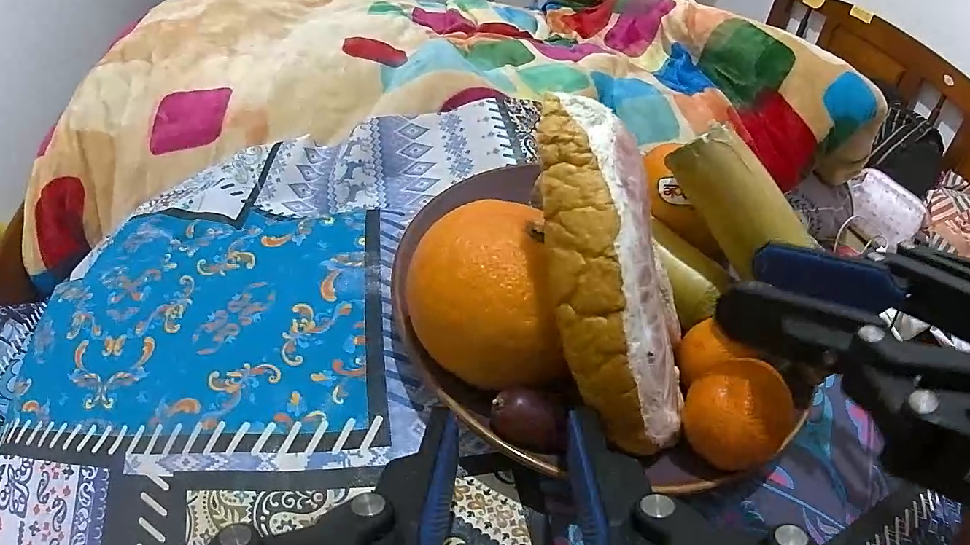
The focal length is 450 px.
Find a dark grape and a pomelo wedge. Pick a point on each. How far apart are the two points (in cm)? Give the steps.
Dark grape: pixel (526, 410), depth ≈ 12.9 cm
Pomelo wedge: pixel (609, 283), depth ≈ 10.6 cm
Difference across the image ≈ 4.1 cm
Depth difference = 12.9 − 10.6 = 2.3 cm
Total distance = √(difference across the image² + depth difference²) = √(4.1² + 2.3²) = 4.7 cm
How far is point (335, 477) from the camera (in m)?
0.133
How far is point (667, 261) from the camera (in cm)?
17.9
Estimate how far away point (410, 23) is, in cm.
60.4
